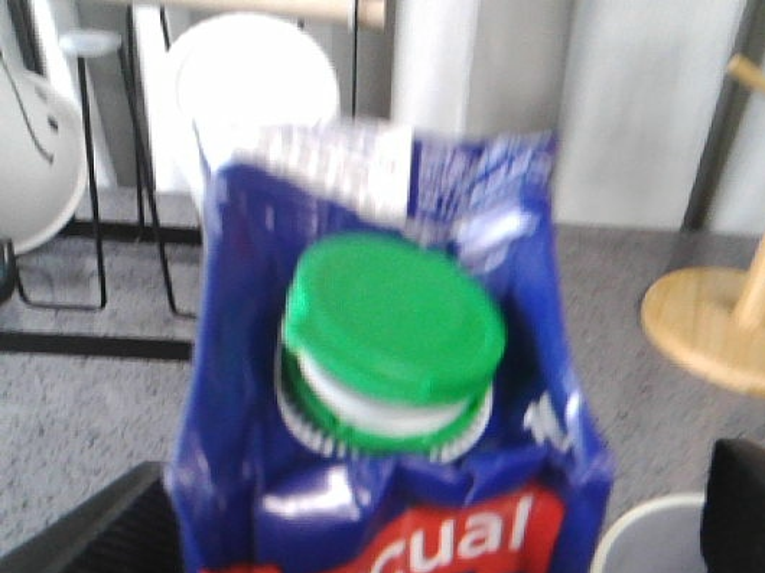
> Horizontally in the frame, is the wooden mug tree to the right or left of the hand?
right
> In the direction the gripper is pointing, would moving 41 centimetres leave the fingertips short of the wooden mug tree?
no
